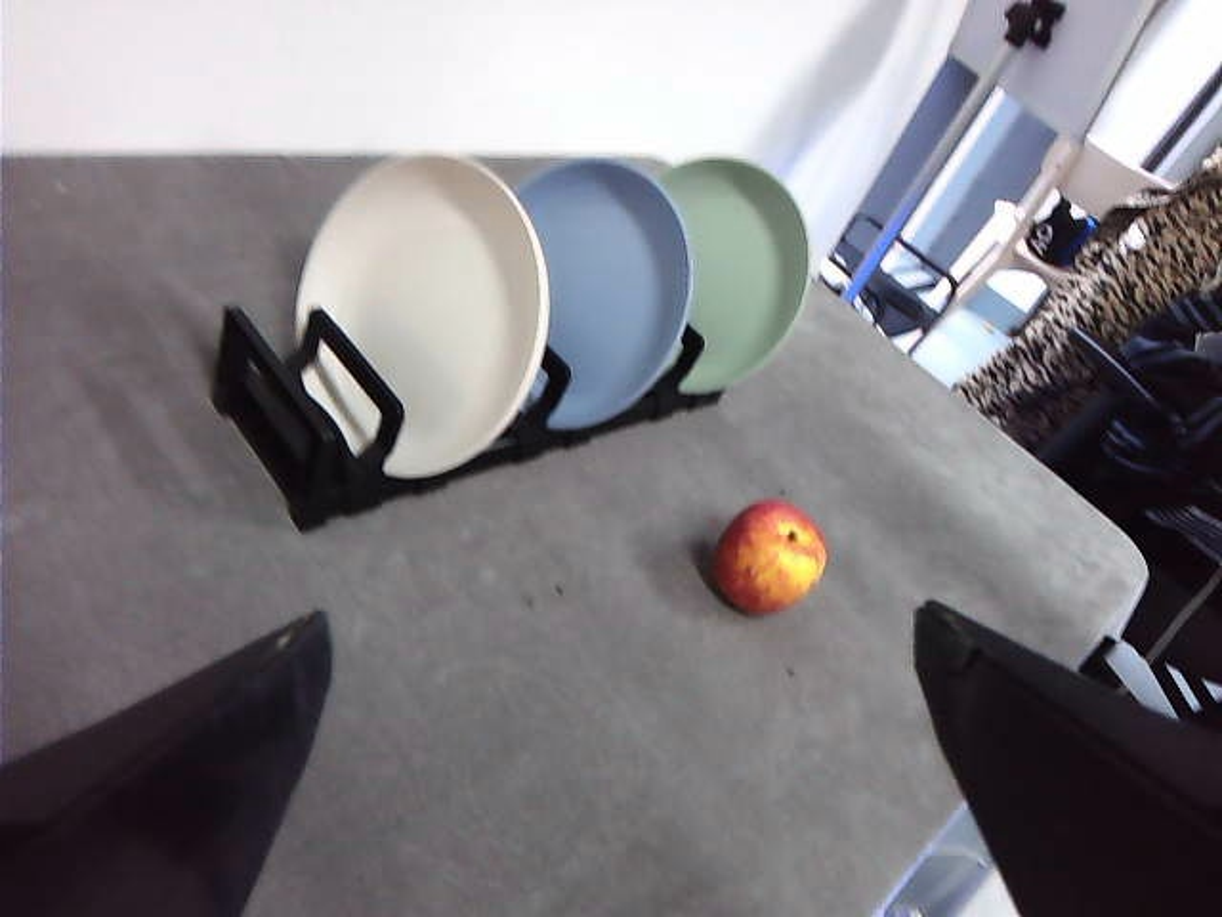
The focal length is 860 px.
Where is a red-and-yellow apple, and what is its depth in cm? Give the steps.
Pixel: (770, 562)
Edges: (727, 599), (808, 518)
Span in the image = sqrt((808 - 727)^2 + (599 - 518)^2) = 115 px
True span: about 8.0 cm
Distance from the camera = focal length * true span / span in the image = 860 * 8.0 / 115 = 59.8 cm
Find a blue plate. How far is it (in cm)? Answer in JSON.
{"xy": [608, 228], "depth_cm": 64.2}
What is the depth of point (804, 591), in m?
0.577
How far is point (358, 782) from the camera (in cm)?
41.7
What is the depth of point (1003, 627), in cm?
71.1
